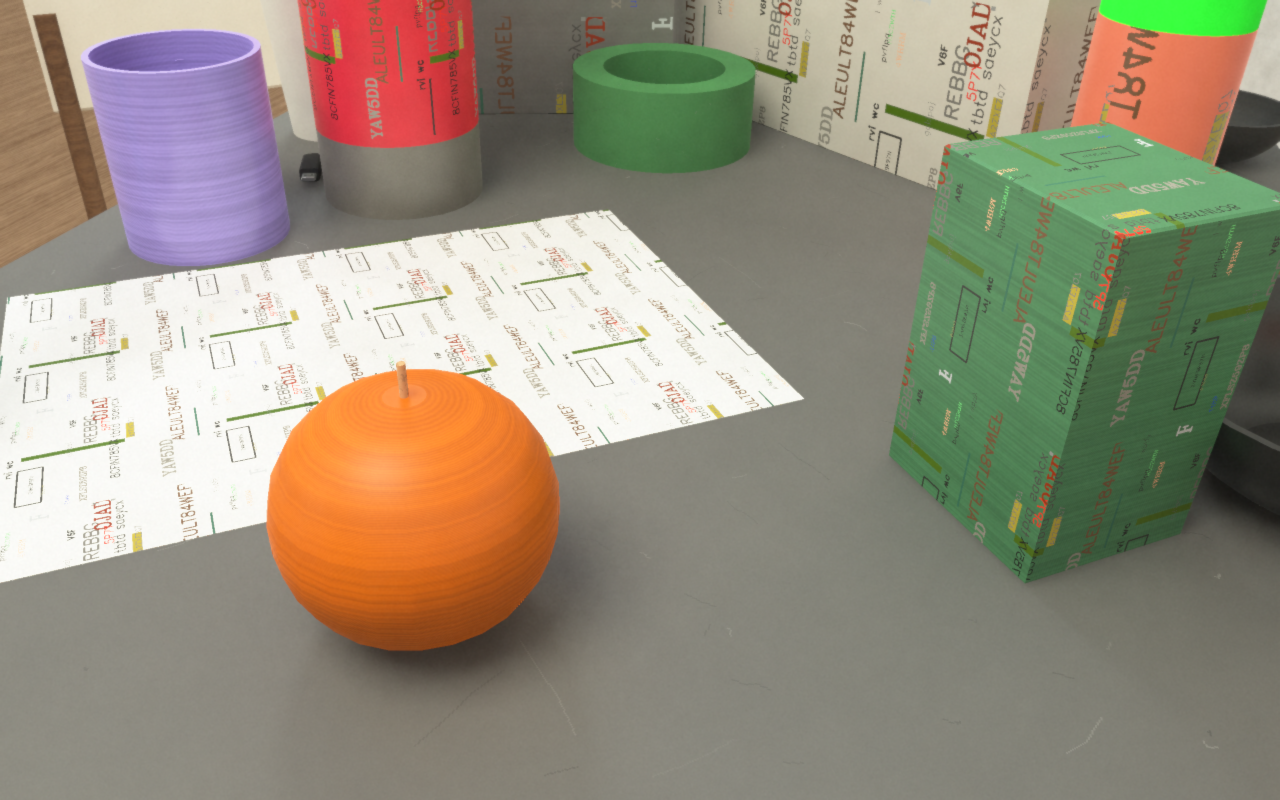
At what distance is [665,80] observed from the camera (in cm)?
70.8

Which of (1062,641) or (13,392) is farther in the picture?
(13,392)

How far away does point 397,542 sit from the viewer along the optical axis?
0.269 meters

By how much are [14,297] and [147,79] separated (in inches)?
4.66

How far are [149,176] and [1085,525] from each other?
1.403 ft

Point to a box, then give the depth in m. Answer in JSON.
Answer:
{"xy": [1079, 338], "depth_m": 0.299}

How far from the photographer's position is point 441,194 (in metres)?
0.578

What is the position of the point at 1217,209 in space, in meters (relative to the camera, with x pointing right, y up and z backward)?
(0.158, 0.052, -0.294)

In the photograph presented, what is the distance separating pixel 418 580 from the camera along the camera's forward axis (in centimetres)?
27.2

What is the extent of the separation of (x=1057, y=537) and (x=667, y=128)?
0.374 m

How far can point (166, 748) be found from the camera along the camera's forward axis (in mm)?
282

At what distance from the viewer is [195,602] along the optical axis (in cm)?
32.8

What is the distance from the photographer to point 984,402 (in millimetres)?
343

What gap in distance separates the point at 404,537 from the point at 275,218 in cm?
32.6

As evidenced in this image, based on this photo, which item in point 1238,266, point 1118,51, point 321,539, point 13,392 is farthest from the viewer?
point 1118,51

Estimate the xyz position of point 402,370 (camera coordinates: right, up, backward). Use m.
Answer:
(-0.063, 0.008, -0.283)

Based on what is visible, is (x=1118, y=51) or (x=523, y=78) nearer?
(x=1118, y=51)

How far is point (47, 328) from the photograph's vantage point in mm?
468
